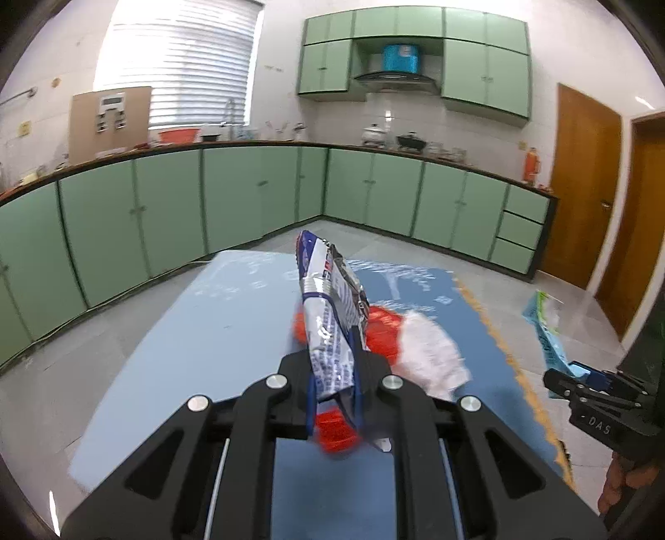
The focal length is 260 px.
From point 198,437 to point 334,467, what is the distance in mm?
192

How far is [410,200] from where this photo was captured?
2062 mm

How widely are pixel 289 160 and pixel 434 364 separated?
1.93 meters

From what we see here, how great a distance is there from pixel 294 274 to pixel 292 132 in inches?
98.85

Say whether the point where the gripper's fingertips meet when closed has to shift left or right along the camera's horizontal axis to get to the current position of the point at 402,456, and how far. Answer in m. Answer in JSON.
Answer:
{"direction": "right", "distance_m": 0.017}

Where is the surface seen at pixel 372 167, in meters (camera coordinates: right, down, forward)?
(0.340, -0.933, 2.117)

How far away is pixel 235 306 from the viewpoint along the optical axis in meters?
0.39

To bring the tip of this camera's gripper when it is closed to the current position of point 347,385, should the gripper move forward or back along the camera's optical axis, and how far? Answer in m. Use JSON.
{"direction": "back", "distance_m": 0.046}

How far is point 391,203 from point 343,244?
584 millimetres

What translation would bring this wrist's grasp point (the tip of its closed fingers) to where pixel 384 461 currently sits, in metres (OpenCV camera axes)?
(0.047, 0.144, 0.059)

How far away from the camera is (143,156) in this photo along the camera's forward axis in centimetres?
90.4

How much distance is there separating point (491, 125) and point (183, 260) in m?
2.82

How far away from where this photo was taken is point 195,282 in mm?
430

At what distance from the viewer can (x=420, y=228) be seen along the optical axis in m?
2.10

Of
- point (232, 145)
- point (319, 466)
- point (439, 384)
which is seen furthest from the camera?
point (232, 145)

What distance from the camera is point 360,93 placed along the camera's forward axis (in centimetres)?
220.3

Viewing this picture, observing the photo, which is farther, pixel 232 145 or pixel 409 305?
pixel 232 145

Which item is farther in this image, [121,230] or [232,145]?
[232,145]

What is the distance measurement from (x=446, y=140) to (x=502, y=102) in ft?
2.58

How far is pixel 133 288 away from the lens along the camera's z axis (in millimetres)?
1083

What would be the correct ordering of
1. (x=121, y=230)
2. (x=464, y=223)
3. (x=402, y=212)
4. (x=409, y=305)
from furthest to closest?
(x=402, y=212) → (x=464, y=223) → (x=121, y=230) → (x=409, y=305)

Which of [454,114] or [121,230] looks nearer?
[121,230]

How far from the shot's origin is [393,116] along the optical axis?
2.29m

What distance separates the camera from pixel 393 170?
2035 millimetres

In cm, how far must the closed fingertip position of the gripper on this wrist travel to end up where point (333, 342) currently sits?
3.7

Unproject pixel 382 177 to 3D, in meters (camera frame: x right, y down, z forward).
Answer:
(0.426, -0.834, 2.103)

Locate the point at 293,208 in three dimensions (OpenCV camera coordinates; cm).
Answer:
(-34.9, -54.3, 211.5)
